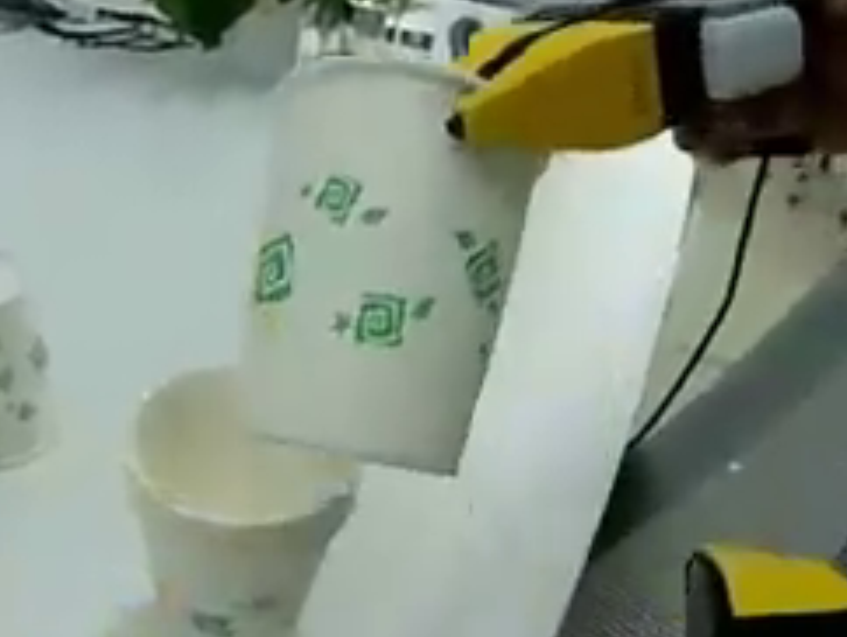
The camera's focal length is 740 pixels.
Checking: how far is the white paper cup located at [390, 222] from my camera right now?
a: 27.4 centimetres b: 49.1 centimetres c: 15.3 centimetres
c
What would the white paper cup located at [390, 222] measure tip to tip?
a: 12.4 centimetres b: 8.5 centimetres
b
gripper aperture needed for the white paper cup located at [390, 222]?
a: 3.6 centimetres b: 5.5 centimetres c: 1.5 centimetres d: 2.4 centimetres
b
